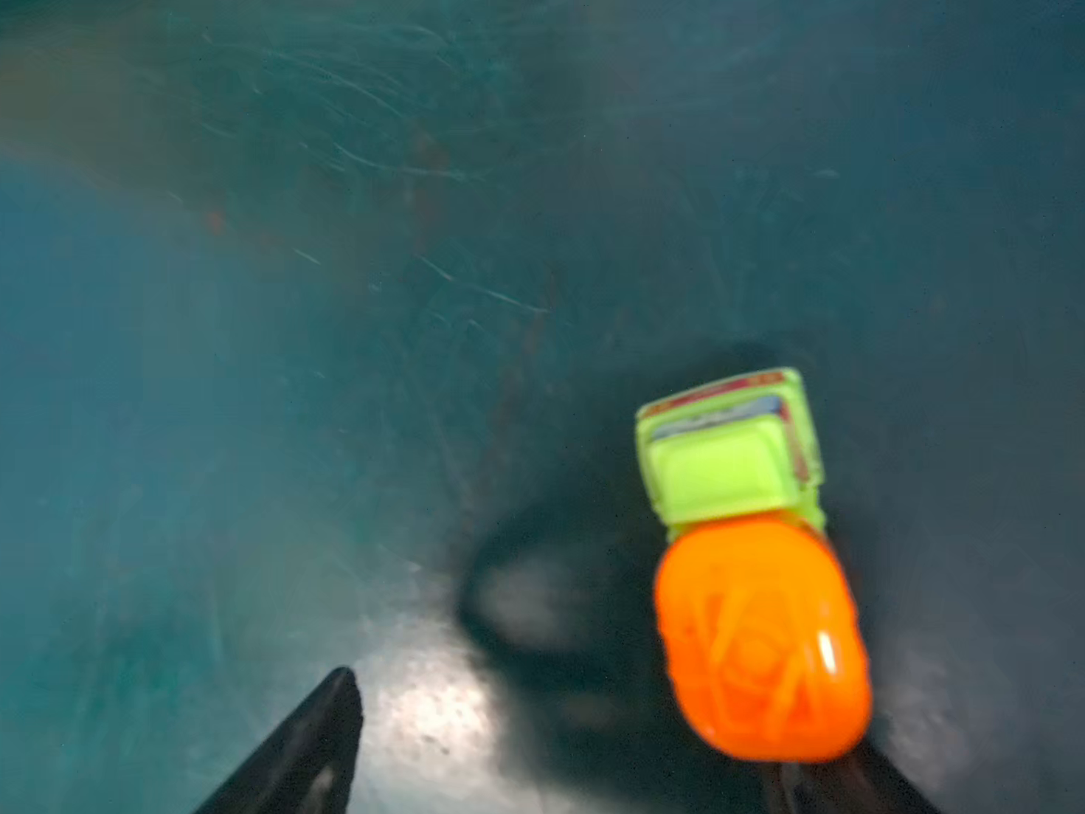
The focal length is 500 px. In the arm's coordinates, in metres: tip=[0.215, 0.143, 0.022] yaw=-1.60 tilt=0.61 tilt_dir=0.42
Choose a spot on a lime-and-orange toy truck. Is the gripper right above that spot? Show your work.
Lime-and-orange toy truck: pixel (758, 619)
Where the gripper would land: (562, 659)
Gap right in the picture ≈ 0.036 m
Gap up in the picture ≈ 0.022 m
Picture right, in the arm's axes = (cos(yaw), sin(yaw)) = (cos(-1.60), sin(-1.60)) = (-0.029, -1.000)
Picture up, in the arm's axes = (-sin(yaw), cos(yaw)) = (1.000, -0.029)
Move = gap right × picture right + gap up × picture up = 0.036 × (-0.029, -1.000) + 0.022 × (1.000, -0.029) = (0.021, -0.037) m
Goal = tip + move = (0.215, 0.143) + (0.021, -0.037) = (0.236, 0.106) m
Length of the move = √(0.021² + (-0.037)²) = 0.043 m
Lined up (within 0.02 m)? 0.043 ≥ 0.02, so no
